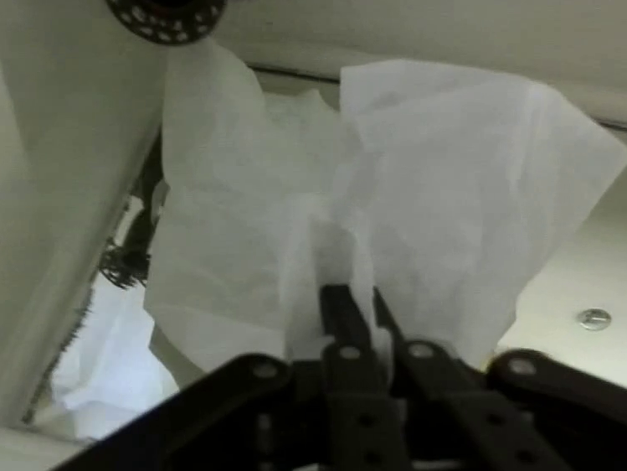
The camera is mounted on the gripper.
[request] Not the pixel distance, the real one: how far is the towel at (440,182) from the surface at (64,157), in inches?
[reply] 5.4 in
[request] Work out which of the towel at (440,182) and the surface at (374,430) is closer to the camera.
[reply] The surface at (374,430)
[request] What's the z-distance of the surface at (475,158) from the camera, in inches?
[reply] 6.8 in
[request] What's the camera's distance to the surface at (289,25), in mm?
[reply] 301 mm
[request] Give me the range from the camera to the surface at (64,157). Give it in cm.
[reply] 22.0 cm
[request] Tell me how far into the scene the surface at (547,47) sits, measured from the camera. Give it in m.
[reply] 0.297 m
